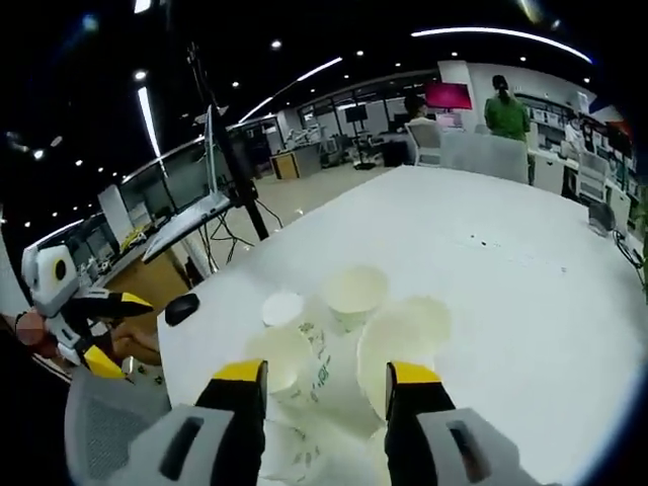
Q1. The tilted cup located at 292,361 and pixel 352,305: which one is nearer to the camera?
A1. tilted cup located at 292,361

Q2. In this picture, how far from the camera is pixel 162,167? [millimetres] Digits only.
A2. 3873

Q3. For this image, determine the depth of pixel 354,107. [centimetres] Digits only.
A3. 338.5

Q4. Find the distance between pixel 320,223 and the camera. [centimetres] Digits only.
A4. 58.8

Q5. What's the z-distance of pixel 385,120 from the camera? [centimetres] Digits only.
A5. 391.4

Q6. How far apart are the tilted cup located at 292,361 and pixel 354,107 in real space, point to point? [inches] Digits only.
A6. 176.5

